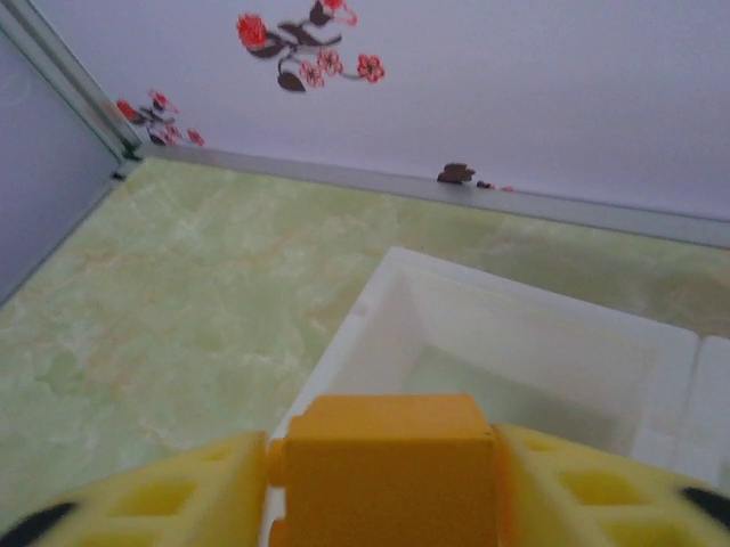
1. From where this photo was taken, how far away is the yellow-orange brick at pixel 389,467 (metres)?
0.080 m
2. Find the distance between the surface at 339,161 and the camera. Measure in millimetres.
389 mm
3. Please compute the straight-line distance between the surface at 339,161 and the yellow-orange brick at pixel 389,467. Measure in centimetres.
33.8 cm
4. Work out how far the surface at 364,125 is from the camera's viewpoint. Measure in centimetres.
34.3 cm
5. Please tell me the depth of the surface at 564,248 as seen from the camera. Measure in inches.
10.6 in
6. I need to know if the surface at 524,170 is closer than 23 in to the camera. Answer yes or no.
yes
